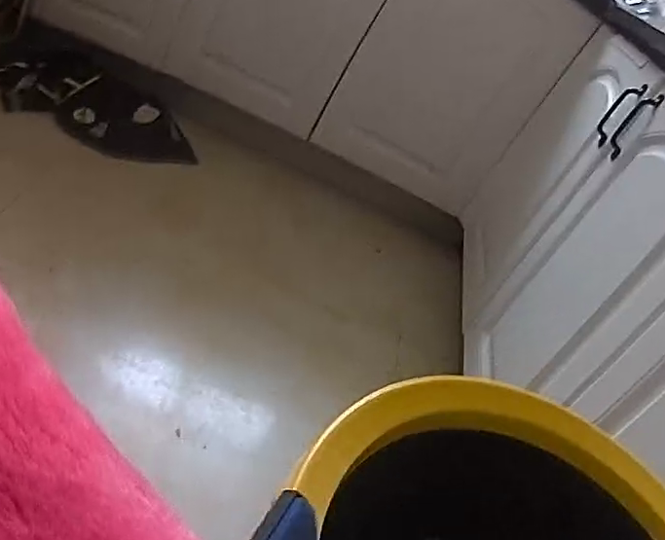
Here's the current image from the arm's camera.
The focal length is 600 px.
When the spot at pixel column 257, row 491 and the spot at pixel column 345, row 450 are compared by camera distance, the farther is the spot at pixel column 257, row 491.
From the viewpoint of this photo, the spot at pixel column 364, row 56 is 4.2 ft away.
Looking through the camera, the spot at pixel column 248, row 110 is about 4.6 ft away.
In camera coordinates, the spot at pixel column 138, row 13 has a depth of 4.3 ft.
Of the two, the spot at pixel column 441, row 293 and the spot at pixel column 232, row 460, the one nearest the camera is the spot at pixel column 232, row 460.
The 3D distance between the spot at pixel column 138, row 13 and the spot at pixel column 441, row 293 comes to 3.3 ft.
